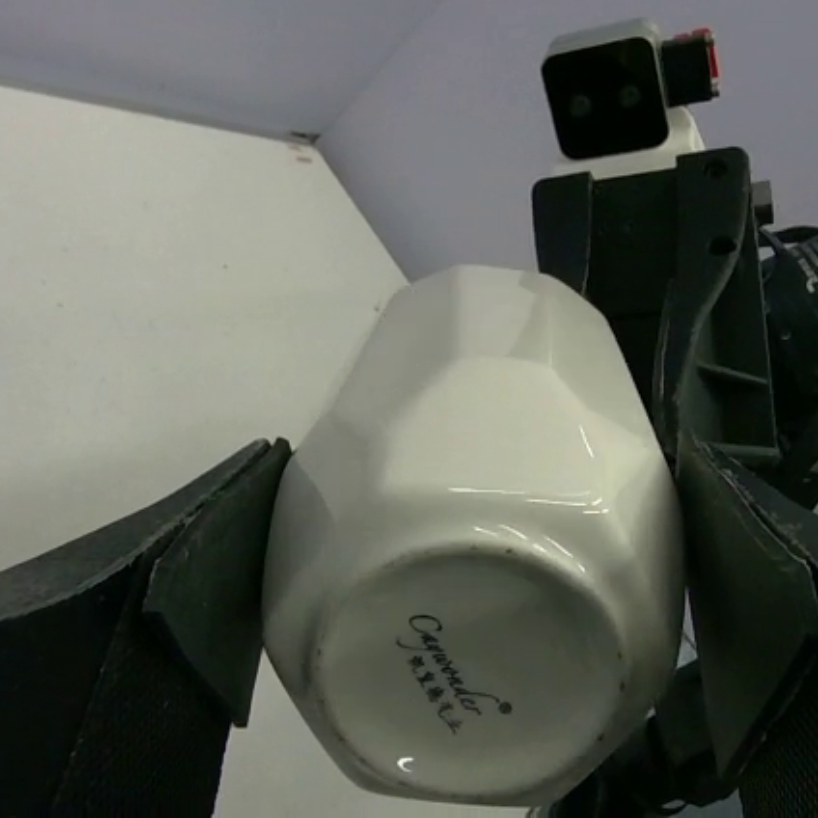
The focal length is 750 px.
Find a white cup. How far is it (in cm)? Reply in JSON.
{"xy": [473, 566], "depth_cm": 10.6}
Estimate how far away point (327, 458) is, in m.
0.126
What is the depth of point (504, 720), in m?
0.116
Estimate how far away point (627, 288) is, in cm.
24.2
